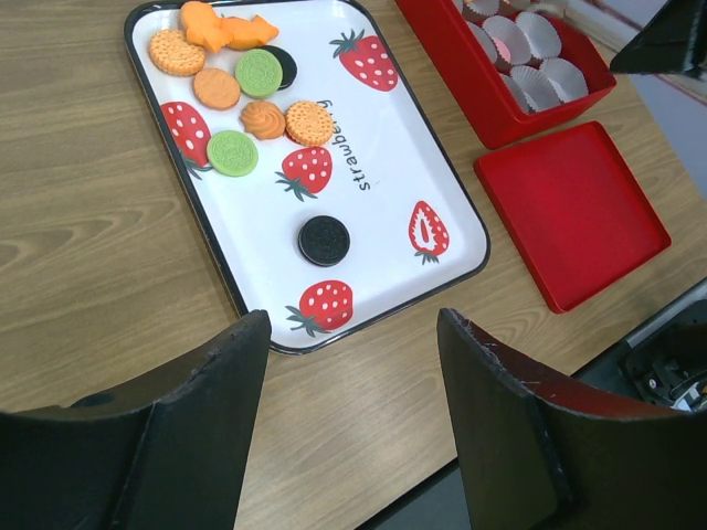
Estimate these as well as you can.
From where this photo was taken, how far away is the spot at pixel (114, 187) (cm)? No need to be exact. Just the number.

35

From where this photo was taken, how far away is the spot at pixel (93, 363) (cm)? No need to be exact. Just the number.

30

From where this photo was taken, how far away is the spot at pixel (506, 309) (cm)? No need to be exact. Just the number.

45

